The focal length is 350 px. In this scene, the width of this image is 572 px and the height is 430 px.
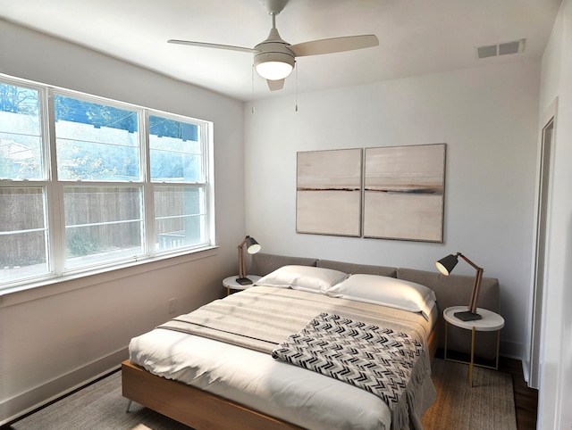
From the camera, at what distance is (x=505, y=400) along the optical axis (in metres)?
2.44

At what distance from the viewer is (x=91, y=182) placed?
9.05 feet

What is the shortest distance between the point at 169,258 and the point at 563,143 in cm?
308

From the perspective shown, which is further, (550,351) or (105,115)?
(105,115)

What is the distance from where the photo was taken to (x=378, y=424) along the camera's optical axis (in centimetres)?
155

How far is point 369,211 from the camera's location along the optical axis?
11.6 feet

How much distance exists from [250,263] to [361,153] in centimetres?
191

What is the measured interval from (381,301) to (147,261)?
2.07 meters

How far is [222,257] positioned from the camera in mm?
4051

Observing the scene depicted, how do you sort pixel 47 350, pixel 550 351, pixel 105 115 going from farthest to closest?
pixel 105 115
pixel 47 350
pixel 550 351

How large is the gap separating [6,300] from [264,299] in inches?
70.0

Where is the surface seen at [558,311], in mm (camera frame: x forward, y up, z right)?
(1660, -462, 1298)

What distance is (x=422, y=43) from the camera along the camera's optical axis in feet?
8.15

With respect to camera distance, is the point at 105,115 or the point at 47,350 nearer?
the point at 47,350

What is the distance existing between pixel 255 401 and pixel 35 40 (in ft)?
8.80

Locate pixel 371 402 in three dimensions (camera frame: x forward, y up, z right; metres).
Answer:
(1.64, -0.88, 0.40)

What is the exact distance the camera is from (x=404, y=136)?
335cm

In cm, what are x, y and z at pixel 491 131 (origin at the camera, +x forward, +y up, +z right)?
(300, 72, 177)

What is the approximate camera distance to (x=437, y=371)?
283cm

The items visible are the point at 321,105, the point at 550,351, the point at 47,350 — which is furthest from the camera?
the point at 321,105

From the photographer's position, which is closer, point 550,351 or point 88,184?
point 550,351

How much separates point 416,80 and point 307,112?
116cm

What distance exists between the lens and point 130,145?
309 cm
